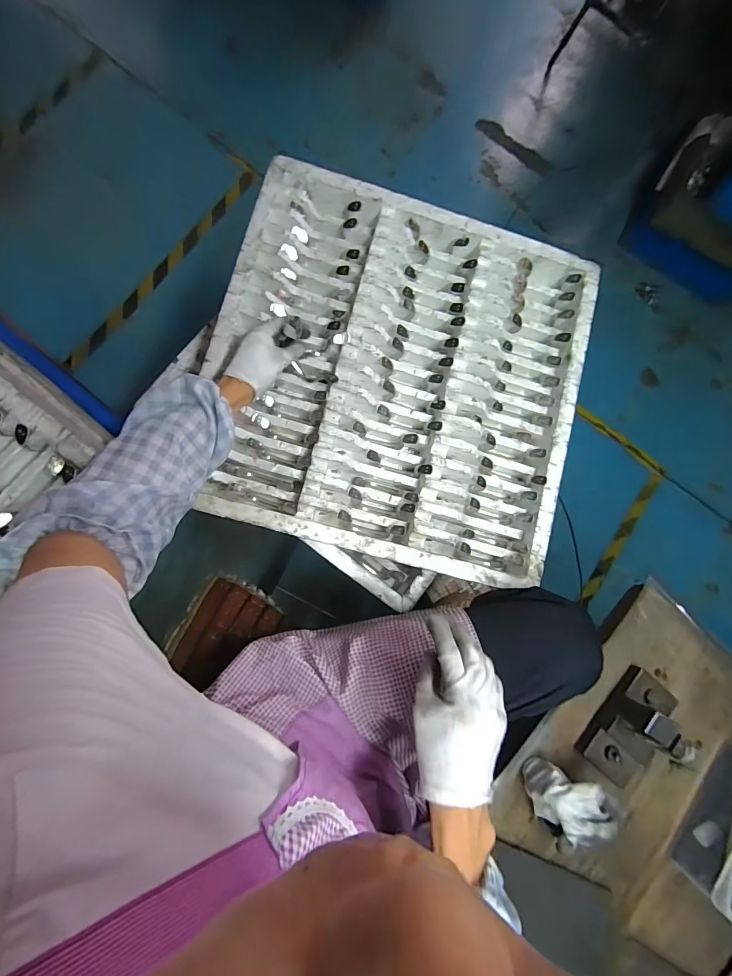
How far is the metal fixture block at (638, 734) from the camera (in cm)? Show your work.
Edges: (673, 695), (607, 778)
True size ≈ 12.9 cm
Apparent size = √((673 − 607)² + (778 − 695)²) = 106 px
Focal length ≈ 390 px
Distance from the camera = focal length × true size ÷ apparent size = 390 × 12.9 ÷ 106 = 47.5 cm
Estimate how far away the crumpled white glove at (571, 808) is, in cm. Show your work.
Edges: (528, 758), (608, 841)
True size ≈ 13.5 cm
Apparent size = √((608 − 528)² + (841 − 758)²) = 115 px
Distance from the camera = focal length × true size ÷ apparent size = 390 × 13.5 ÷ 115 = 45.8 cm
